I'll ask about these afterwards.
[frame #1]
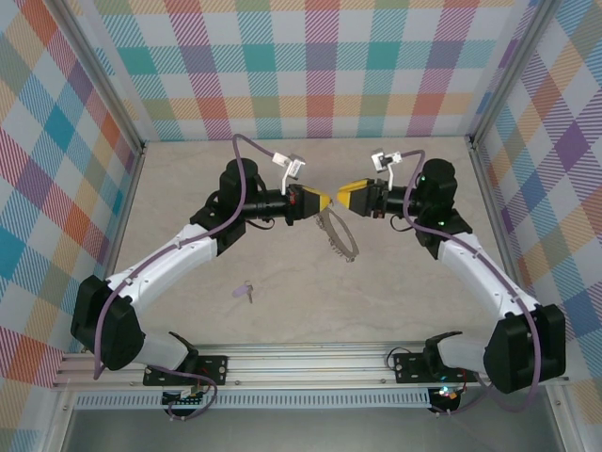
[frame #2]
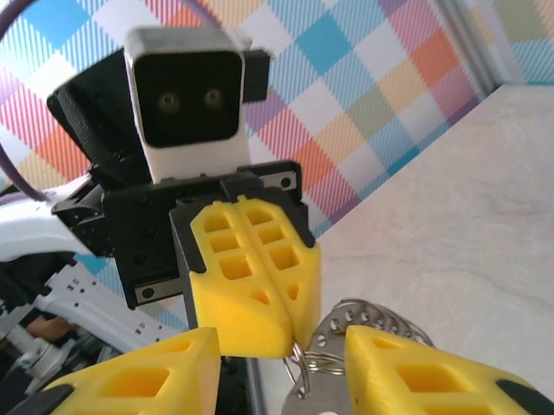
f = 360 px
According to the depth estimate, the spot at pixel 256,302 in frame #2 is 0.114 m from the camera.
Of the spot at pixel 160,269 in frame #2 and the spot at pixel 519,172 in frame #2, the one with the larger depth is the spot at pixel 519,172 in frame #2.
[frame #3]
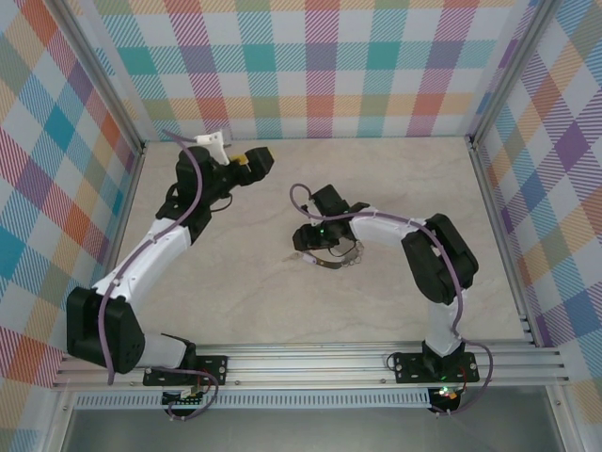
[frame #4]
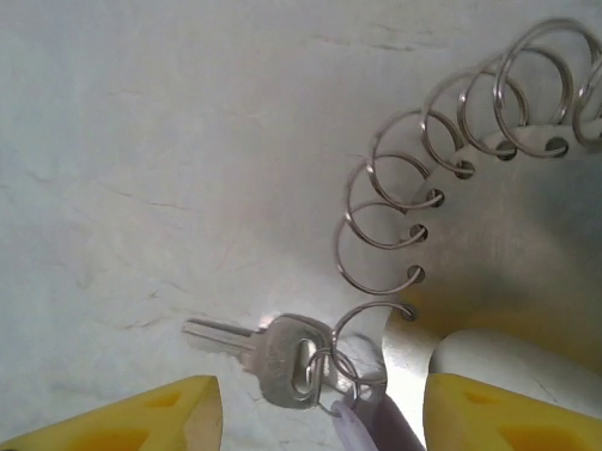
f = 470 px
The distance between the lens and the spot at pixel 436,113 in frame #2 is 0.803 m.
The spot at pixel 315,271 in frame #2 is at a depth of 0.128 m.
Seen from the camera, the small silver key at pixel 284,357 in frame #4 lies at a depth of 0.137 m.
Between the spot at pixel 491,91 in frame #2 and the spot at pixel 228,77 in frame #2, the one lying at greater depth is the spot at pixel 491,91 in frame #2.
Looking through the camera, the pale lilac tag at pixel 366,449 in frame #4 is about 0.122 m away.
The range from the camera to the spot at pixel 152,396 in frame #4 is 0.082 m.
